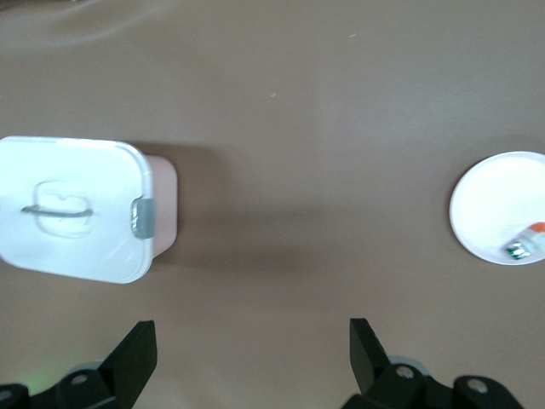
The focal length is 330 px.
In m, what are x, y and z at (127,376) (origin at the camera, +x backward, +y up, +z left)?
(-0.120, -0.063, 0.054)

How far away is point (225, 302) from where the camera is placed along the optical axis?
69.1cm

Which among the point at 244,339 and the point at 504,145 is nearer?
the point at 504,145

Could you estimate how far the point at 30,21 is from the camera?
0.705 m

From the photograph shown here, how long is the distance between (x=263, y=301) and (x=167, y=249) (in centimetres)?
23.3

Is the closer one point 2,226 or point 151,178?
point 151,178

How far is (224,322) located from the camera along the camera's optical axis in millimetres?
698

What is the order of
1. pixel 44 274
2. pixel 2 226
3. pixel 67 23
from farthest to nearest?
pixel 44 274 → pixel 67 23 → pixel 2 226

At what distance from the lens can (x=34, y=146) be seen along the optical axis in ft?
1.840

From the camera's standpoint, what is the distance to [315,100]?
0.590m

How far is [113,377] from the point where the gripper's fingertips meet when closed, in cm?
6.8

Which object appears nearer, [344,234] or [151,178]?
[151,178]

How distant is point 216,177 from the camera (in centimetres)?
65.6

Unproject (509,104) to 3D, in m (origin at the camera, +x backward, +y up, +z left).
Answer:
(-0.520, 0.162, -0.375)

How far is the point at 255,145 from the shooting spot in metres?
0.627

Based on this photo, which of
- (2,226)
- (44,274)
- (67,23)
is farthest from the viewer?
(44,274)

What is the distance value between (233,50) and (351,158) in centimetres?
29.6

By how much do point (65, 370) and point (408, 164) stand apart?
0.939 meters

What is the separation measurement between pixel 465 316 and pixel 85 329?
832mm

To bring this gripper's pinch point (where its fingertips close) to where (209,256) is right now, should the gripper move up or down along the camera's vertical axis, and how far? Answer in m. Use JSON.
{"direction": "down", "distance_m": 0.045}

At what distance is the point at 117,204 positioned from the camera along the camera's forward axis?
0.540 metres

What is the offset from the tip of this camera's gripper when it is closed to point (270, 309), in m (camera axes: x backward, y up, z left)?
(-0.505, -0.151, -0.003)

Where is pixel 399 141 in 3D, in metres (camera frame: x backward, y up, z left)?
(-0.567, 0.110, -0.216)

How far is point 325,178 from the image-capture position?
60.6cm

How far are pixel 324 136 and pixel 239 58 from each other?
21.7 centimetres

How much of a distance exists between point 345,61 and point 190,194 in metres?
0.387

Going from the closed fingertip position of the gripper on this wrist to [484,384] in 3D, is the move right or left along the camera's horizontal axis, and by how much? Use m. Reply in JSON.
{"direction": "right", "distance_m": 0.071}
